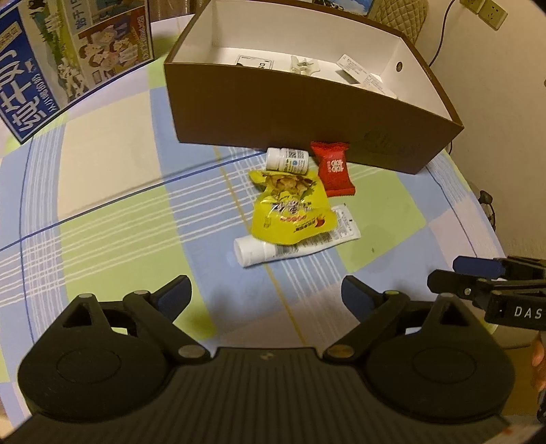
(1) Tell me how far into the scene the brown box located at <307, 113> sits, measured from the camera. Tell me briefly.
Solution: About 24.3 centimeters.
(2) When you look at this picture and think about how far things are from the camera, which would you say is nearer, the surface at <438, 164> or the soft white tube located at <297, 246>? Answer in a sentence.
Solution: The nearer one is the soft white tube located at <297, 246>.
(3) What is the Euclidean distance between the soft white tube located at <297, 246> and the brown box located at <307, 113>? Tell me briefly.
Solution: Somewhere around 13.5 centimeters.
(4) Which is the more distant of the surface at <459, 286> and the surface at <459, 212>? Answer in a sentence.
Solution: The surface at <459, 212> lies farther out.
